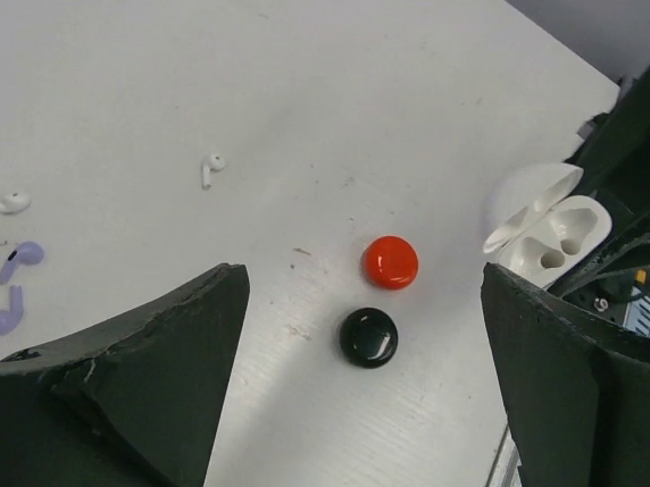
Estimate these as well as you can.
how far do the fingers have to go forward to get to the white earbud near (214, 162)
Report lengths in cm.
Approximately 19.9 cm.

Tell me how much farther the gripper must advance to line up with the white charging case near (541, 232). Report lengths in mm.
18 mm ahead.

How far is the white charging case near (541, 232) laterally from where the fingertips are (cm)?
Should be 6.5 cm right.

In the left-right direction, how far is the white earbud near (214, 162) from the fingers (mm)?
My estimate is 130 mm left.

